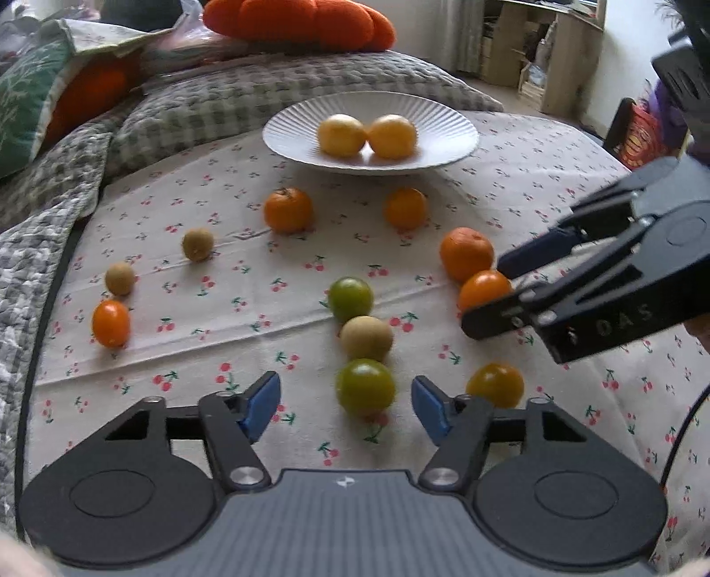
### Is the green tomato at [364, 385] small enough across to fit a 4 centimeters opening? True or false?
true

### Find the depth of the green tomato at [364, 385]. Use cm. Just the number.
15.1

### From the camera, how far is the white plate at [452, 128]? Use cm. Just the number.
30.3

### Work out how far the orange cushion at [297, 20] is from the camera's viewpoint. Use cm. Just the number.
37.0

